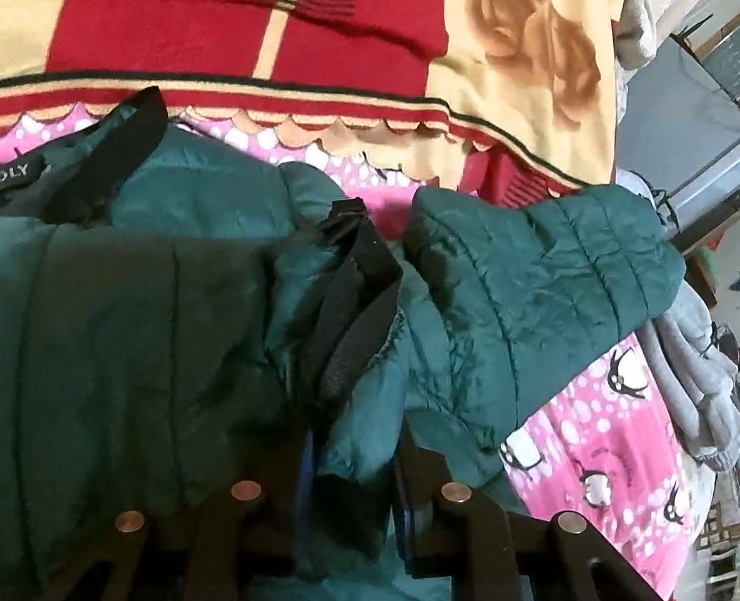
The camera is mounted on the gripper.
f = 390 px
1. At what distance from the camera does the spot at pixel (373, 192) appear? Roughly is fine.
30 cm
2. Give me the depth of the spot at pixel (631, 384). Roughly is fine.
29 cm
3. How far back from the lens is the spot at pixel (95, 485)? Roughly is fine.
8 cm
